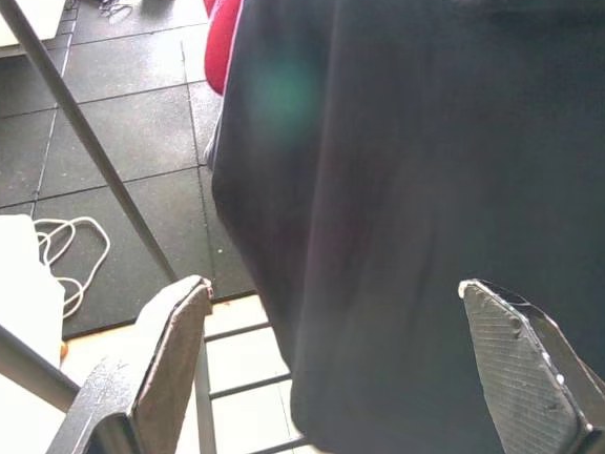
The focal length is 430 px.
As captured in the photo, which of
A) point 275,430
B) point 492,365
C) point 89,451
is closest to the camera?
point 89,451

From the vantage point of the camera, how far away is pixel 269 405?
0.787m

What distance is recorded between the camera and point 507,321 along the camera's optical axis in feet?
0.289

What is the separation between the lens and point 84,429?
0.212 feet

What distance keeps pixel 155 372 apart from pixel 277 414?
2.533 feet

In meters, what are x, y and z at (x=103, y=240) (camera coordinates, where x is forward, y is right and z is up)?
(1.012, -0.468, -0.031)

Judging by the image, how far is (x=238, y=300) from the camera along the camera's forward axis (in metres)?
0.898

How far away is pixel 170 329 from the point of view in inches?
3.30

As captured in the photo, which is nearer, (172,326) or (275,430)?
(172,326)

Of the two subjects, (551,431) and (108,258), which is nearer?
(551,431)

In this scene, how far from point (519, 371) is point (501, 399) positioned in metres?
0.011

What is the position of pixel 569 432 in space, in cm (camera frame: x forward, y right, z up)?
(6.7, 4.3, -3.3)

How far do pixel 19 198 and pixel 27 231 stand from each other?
0.566 metres

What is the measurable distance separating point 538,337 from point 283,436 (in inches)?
30.20

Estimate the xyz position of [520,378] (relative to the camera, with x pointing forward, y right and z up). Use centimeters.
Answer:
(8.2, 4.3, -3.0)

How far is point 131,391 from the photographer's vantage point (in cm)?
6.9

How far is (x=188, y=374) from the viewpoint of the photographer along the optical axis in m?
0.090

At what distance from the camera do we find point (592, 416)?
0.064 metres

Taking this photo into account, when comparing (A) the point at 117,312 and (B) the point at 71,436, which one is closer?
(B) the point at 71,436

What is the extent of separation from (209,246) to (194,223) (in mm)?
82

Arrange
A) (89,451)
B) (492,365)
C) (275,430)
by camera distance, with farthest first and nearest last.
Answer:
(275,430), (492,365), (89,451)

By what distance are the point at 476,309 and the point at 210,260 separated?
2.901 feet

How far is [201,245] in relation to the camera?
38.52 inches
